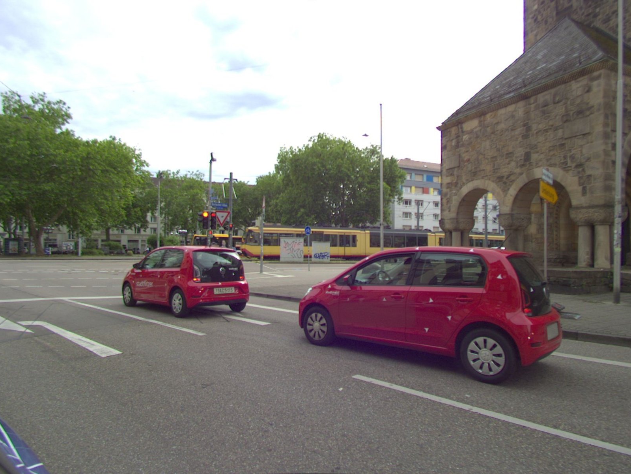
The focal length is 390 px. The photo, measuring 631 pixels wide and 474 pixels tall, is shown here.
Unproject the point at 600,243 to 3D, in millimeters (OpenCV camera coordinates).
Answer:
(8475, 198, 11700)

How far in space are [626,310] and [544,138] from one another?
7.27 metres

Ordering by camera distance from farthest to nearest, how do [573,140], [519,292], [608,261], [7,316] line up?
[573,140], [608,261], [7,316], [519,292]

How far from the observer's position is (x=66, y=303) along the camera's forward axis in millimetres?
9534

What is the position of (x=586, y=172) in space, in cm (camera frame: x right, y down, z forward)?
(829, -190, 1204)

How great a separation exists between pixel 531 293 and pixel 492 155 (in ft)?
41.1

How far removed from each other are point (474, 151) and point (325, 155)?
50.7m

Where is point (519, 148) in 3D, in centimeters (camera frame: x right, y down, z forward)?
(738, -310, 1420)

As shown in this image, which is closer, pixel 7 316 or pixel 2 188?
pixel 7 316

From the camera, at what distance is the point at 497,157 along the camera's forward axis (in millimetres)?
15077

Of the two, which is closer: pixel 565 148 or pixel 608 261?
pixel 608 261

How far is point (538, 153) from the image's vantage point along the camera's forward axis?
13.5m

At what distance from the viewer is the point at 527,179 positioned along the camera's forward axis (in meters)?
14.0

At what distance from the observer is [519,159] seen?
1419cm

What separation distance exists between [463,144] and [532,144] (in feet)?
10.9

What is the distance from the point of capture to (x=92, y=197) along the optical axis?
50321mm

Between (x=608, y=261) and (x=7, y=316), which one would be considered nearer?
(x=7, y=316)

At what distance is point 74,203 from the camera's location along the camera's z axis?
5834cm

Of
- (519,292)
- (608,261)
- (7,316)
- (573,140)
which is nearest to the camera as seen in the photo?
(519,292)

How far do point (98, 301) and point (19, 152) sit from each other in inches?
1850

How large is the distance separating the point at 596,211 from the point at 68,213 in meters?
70.8

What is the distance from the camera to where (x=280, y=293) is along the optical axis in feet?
38.3

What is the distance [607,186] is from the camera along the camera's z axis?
11621 millimetres
